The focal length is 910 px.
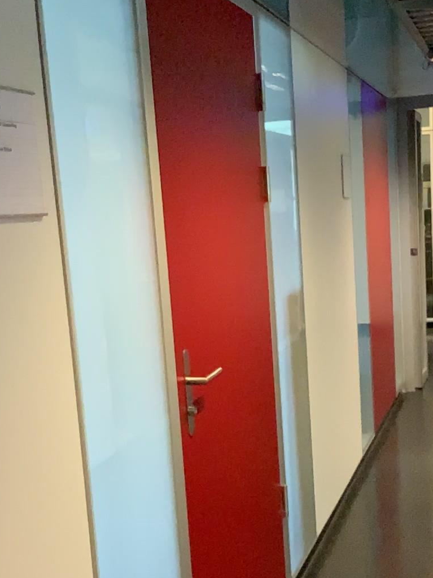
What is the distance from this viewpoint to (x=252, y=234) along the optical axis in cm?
302

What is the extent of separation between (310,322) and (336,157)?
40.0 inches

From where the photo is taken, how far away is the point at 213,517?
253 cm

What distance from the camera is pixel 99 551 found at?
181 cm

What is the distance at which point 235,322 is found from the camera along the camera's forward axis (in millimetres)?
2809

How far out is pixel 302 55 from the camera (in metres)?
3.72

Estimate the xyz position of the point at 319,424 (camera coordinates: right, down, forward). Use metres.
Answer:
(0.45, 0.59, 3.94)

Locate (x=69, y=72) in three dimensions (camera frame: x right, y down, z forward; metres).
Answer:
(-0.29, -0.43, 1.87)

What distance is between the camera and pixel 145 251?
6.69 feet

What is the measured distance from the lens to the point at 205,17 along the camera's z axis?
264cm

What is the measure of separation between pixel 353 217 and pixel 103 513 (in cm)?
335

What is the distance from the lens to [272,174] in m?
3.38

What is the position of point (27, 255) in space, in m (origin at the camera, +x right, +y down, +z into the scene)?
(-0.33, -0.06, 1.62)

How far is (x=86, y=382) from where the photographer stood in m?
1.83

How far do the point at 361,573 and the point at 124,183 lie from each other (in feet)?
7.36
